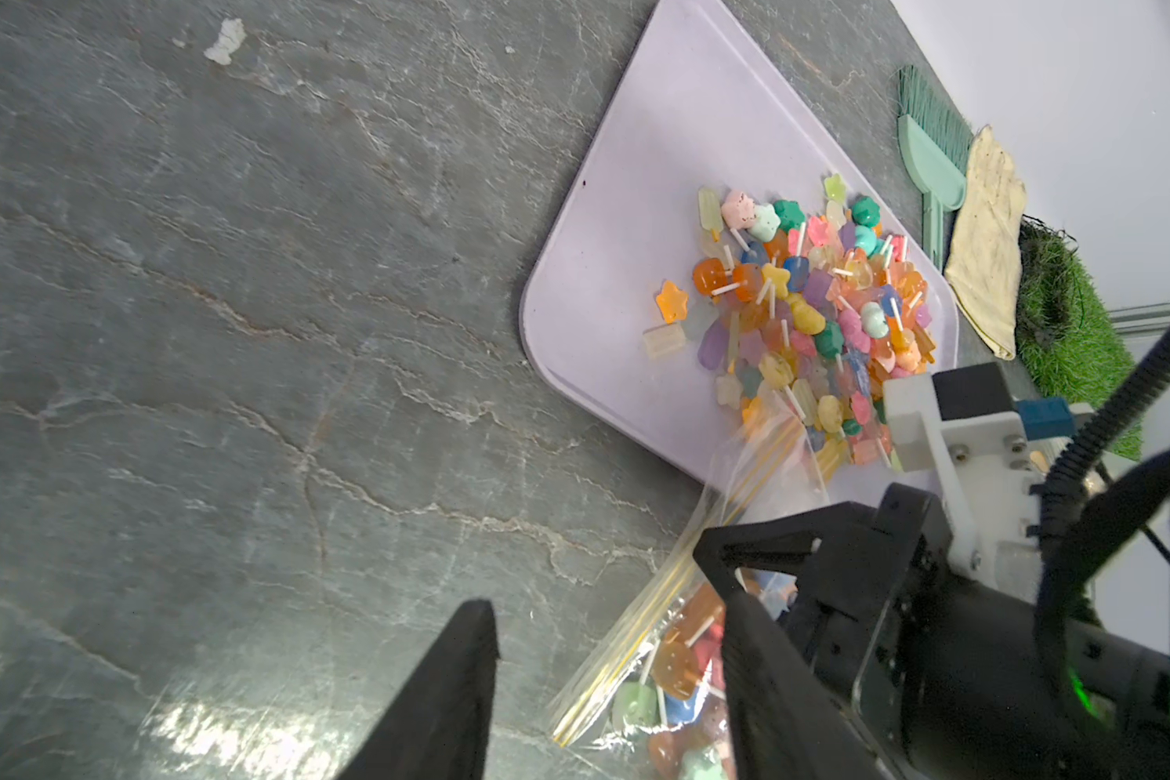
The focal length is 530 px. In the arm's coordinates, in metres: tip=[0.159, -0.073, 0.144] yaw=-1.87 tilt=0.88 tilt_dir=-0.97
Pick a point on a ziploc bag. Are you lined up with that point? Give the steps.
Ziploc bag: pixel (641, 706)
Where the gripper would land, going straight down: (388, 526)
Gap right in the picture: about 0.118 m
Gap up in the picture: about -0.087 m
Picture right, in the arm's axes = (cos(yaw), sin(yaw)) = (cos(-1.87), sin(-1.87)) = (-0.295, -0.956)
Picture up, in the arm's axes = (-sin(yaw), cos(yaw)) = (0.956, -0.295)
Move = gap right * picture right + gap up * picture up = 0.118 * (-0.295, -0.956) + (-0.087) * (0.956, -0.295) = (-0.118, -0.087) m
Target = tip + move = (0.159, -0.073) + (-0.118, -0.087) = (0.041, -0.160) m
Length of the move = sqrt((-0.118)^2 + (-0.087)^2) = 0.147 m
Lined up (within 0.02 m)? 0.147 >= 0.02, so no
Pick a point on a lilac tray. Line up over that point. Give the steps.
Lilac tray: pixel (709, 122)
Where the gripper would land, going straight down: (388, 526)
Gap right in the picture: about 0.181 m
Gap up in the picture: about 0.213 m
Picture right, in the arm's axes = (cos(yaw), sin(yaw)) = (cos(-1.87), sin(-1.87)) = (-0.295, -0.956)
Picture up, in the arm's axes = (-sin(yaw), cos(yaw)) = (0.956, -0.295)
Move = gap right * picture right + gap up * picture up = 0.181 * (-0.295, -0.956) + 0.213 * (0.956, -0.295) = (0.150, -0.236) m
Target = tip + move = (0.159, -0.073) + (0.150, -0.236) = (0.309, -0.309) m
Length of the move = sqrt(0.150^2 + (-0.236)^2) = 0.280 m
Lined up already (within 0.02 m)? 0.280 >= 0.02, so no
